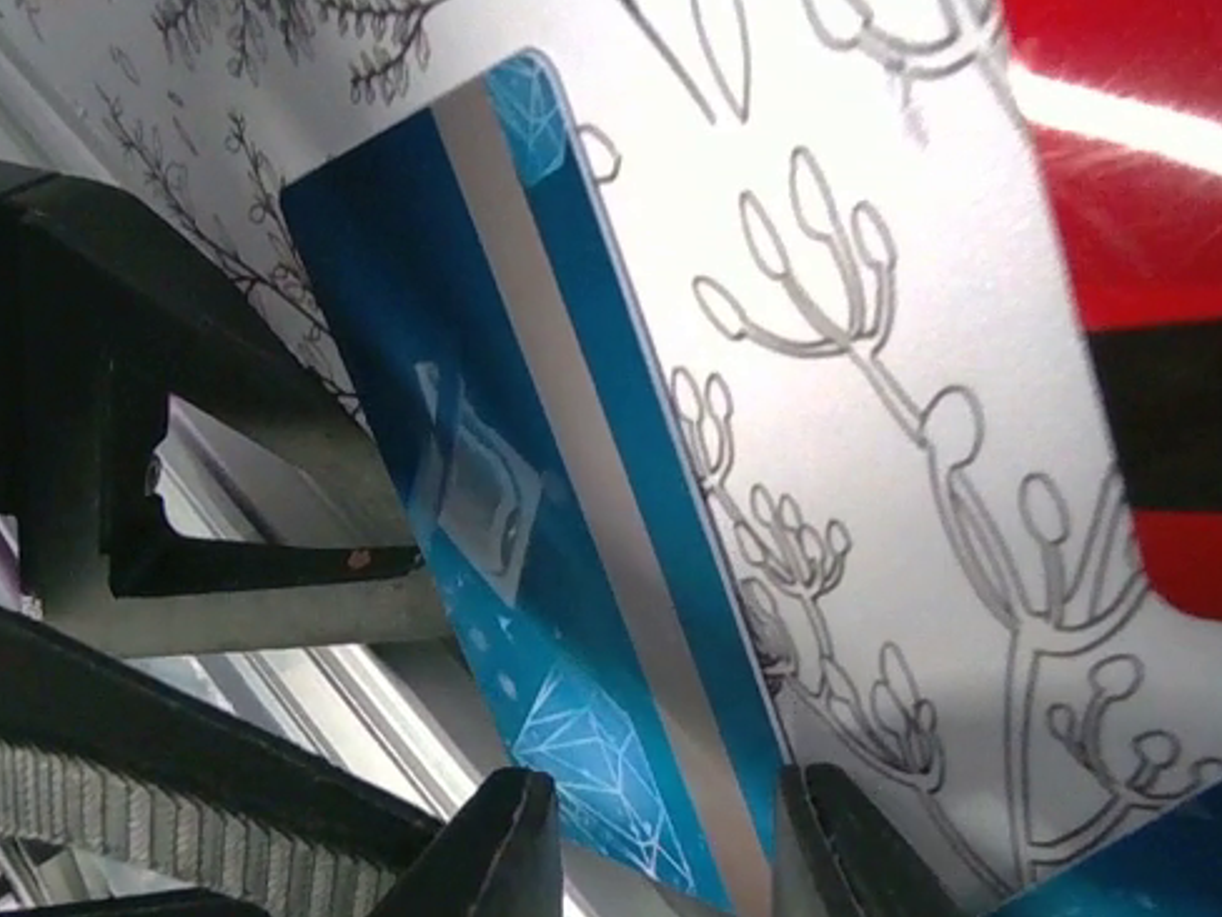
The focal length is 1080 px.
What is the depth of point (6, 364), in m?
0.14
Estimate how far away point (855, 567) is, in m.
0.08
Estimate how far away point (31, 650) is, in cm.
8.1
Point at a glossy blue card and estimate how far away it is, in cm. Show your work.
Location: (454, 241)
Edges: (408, 122), (722, 906)
Apparent size = √((722 - 408)² + (906 - 122)²) = 845 px
Actual size ≈ 8.5 cm
Depth = focal length × actual size / apparent size = 1080 × 8.5 / 845 = 10.9 cm
